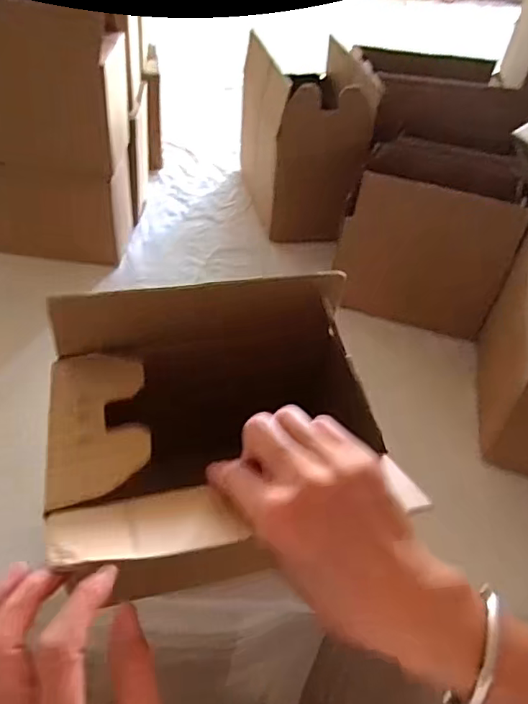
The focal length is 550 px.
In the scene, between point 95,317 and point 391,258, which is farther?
point 391,258

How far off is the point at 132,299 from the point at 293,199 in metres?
0.434

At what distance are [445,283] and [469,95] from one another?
45.7cm

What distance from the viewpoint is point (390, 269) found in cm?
73.6

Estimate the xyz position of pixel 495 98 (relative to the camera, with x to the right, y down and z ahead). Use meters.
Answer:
(0.388, -0.425, 0.931)

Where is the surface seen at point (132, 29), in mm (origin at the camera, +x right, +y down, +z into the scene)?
(-168, -410, 706)

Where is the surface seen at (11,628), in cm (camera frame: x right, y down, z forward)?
(-11.6, 12.7, 25.5)

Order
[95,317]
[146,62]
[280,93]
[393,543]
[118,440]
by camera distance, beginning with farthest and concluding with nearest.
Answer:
1. [146,62]
2. [280,93]
3. [95,317]
4. [118,440]
5. [393,543]

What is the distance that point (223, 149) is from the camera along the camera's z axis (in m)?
1.046

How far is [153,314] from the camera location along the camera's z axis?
421mm

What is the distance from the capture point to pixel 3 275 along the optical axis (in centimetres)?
74.5

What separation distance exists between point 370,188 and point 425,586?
529 mm

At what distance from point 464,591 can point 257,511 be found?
0.112 metres

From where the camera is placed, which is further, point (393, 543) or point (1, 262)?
point (1, 262)

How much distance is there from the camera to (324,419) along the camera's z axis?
33.9 centimetres

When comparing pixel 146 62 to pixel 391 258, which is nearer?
pixel 391 258

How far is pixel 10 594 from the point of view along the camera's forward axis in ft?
0.862

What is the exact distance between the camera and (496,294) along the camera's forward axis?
672 millimetres

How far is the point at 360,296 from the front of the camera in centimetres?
76.7

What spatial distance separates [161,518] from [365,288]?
20.42 inches

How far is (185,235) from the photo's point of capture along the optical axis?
832mm

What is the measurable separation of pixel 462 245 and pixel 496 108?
414 mm

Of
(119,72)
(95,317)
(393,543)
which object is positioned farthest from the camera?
(119,72)
